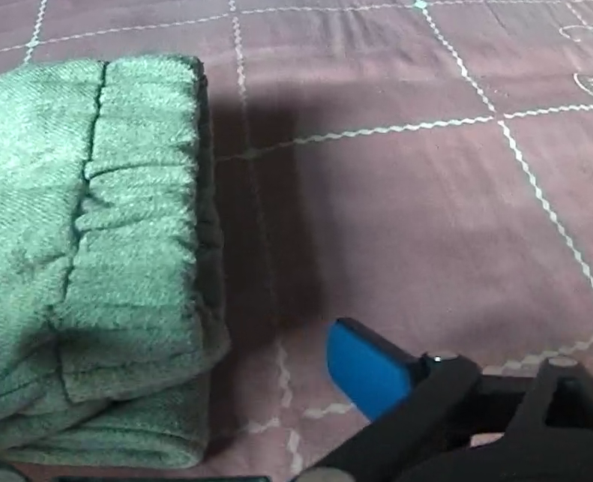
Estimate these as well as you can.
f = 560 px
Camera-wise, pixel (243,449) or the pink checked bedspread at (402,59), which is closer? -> pixel (243,449)
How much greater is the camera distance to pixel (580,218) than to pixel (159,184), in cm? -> about 5.1 centimetres
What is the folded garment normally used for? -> It is normally worn as clothing.
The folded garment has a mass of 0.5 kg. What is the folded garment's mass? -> The folded garment's mass is 0.5 kg.
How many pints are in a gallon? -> There are 8 pints in a gallon.
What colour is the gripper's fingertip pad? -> The gripper's fingertip pad is blue.
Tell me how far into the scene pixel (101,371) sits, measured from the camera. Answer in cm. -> about 16.5 centimetres
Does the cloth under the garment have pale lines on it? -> Yes, it does.
